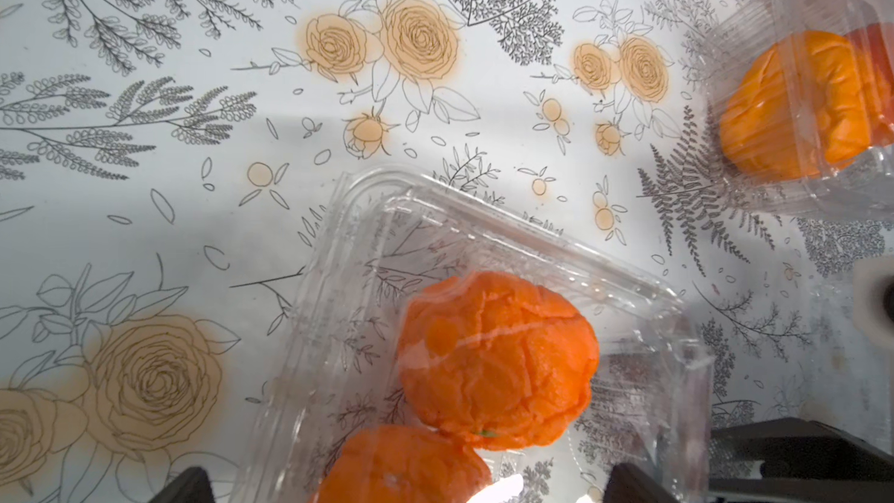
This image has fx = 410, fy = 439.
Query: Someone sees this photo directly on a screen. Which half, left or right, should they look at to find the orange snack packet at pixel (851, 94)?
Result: right
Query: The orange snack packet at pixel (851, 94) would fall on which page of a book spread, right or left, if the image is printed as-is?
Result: right
